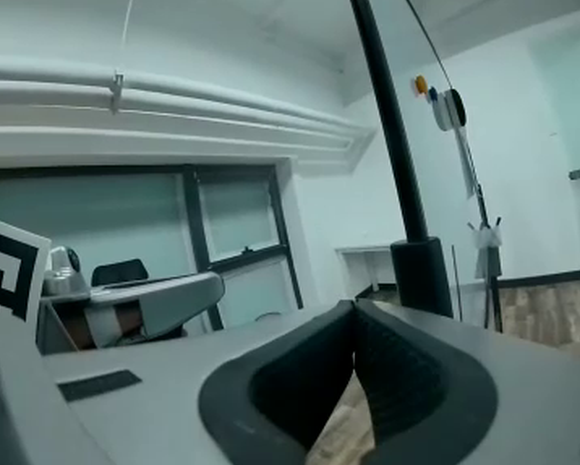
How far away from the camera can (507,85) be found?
4.623 ft

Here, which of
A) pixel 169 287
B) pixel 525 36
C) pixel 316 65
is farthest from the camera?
pixel 316 65

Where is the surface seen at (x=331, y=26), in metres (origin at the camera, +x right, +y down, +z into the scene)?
(0.372, -2.447, 2.264)

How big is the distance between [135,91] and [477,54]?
297.4 centimetres

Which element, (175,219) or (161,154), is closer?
(161,154)

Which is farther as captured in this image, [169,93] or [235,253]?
[235,253]

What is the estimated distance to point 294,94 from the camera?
97.15 inches

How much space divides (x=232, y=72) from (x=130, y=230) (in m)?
1.629

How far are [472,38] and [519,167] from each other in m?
1.481

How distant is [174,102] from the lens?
1445 mm

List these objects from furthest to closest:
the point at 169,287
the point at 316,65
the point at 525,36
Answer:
1. the point at 316,65
2. the point at 525,36
3. the point at 169,287

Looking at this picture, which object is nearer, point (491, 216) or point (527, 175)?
point (527, 175)

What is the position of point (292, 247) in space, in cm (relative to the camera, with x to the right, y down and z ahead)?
(2.3, 15.4, 262.6)

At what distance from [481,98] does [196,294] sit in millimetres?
2729

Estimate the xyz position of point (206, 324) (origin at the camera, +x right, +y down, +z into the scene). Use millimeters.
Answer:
(-727, 797, 2149)

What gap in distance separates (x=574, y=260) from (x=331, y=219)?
256.8 centimetres

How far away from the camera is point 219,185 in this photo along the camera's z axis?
91.56 inches

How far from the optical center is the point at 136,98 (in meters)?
1.305

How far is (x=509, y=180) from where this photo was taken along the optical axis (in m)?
1.656

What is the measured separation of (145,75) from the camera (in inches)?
45.89

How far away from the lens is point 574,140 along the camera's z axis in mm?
1084

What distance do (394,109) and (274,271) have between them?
2.526m

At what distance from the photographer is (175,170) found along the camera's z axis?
2090mm
